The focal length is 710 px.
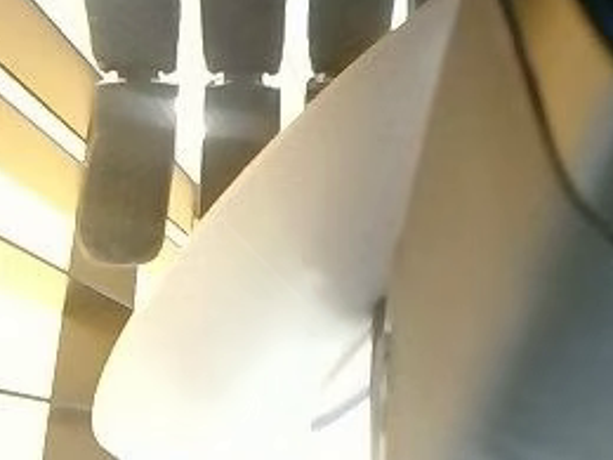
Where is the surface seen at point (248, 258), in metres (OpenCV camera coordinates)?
(-0.007, 0.003, 0.087)

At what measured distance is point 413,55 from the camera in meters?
0.071

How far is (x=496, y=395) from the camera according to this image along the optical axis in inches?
2.50

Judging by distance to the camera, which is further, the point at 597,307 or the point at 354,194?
the point at 354,194

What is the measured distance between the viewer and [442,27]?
0.223ft

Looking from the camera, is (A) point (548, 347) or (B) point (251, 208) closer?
(A) point (548, 347)

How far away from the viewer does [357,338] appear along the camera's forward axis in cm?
8.8

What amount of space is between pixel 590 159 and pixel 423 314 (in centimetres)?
2.8

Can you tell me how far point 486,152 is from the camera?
0.059m

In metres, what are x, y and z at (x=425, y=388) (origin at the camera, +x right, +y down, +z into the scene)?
(0.012, 0.016, 0.073)

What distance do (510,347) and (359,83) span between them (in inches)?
1.24

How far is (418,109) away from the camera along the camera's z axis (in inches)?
2.78

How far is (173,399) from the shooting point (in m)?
0.099

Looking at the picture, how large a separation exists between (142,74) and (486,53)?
0.084m

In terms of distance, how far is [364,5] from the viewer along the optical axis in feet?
0.353

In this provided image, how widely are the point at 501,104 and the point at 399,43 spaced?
0.019 meters

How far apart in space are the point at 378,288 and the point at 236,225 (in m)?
0.018

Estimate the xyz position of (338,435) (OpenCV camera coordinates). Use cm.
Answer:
(0.5, 2.9, 10.5)

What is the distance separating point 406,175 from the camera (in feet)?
0.241

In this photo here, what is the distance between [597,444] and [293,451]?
2.17 inches
